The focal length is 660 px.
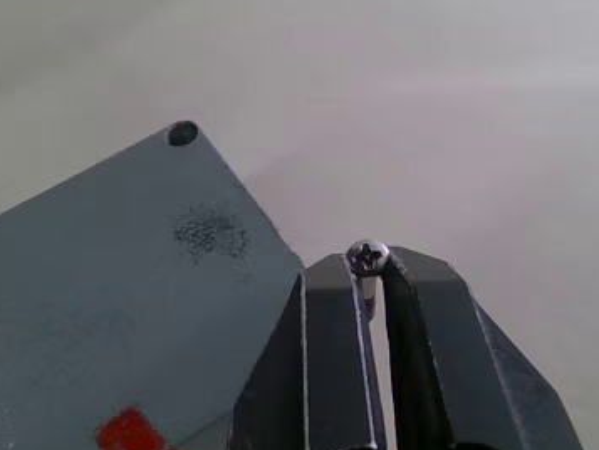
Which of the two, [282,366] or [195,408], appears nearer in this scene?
[282,366]

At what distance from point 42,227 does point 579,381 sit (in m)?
0.127

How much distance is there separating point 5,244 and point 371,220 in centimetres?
10.1

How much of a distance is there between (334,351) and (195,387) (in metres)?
0.045

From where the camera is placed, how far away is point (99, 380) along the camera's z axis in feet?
0.369

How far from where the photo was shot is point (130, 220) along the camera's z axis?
0.134 metres

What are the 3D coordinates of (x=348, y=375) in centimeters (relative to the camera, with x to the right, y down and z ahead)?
(0.5, 1.6, 6.8)

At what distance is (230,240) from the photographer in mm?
127

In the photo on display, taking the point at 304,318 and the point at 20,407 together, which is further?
the point at 20,407

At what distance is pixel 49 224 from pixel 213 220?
3.5 cm

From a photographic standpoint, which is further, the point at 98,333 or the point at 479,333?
the point at 98,333

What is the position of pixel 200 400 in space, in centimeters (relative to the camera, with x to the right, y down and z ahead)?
(-1.6, 2.9, 10.7)

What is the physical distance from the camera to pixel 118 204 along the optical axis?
0.137 metres

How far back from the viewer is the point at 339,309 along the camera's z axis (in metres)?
0.080

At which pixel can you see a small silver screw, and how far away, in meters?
(369, 257), 0.110 meters

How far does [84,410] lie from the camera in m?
0.110

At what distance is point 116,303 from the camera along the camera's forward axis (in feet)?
0.400

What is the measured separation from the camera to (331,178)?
0.207 meters
